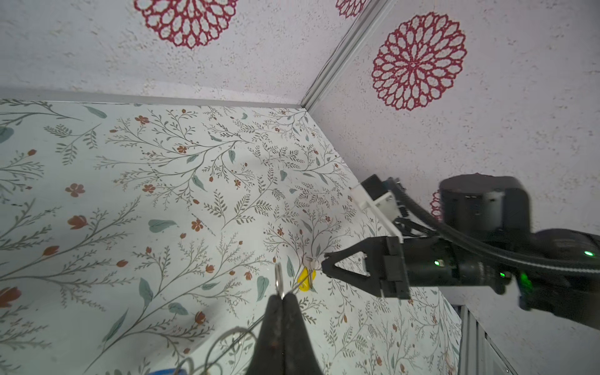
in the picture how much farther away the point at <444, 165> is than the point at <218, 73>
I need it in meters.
0.076

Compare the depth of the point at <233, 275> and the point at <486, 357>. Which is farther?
point at <486, 357>

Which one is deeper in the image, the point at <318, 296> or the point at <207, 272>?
point at <318, 296>

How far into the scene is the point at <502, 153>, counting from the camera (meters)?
0.476

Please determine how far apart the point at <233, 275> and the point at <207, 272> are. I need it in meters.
0.036

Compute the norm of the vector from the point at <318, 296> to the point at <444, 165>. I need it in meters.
0.474

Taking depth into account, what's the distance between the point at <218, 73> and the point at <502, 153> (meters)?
0.666

